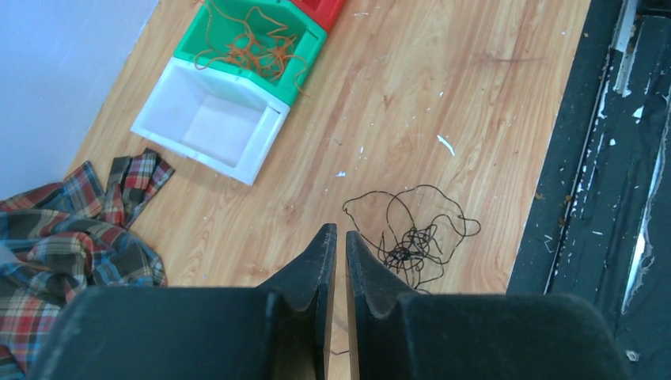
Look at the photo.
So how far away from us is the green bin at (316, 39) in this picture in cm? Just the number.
47.7

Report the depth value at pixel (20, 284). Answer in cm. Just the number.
48.2

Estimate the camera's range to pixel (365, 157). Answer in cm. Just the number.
44.7

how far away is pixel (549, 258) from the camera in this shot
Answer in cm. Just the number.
36.3

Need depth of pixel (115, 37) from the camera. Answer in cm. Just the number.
59.5

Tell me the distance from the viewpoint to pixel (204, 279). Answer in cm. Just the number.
46.2

